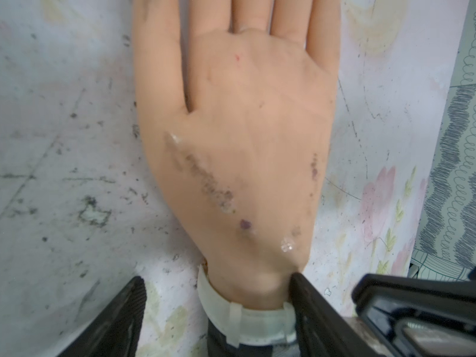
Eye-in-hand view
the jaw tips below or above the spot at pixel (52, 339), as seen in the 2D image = above
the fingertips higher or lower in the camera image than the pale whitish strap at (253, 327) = higher
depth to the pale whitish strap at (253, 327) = 8.8 cm
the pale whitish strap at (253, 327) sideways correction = right 1.6 cm
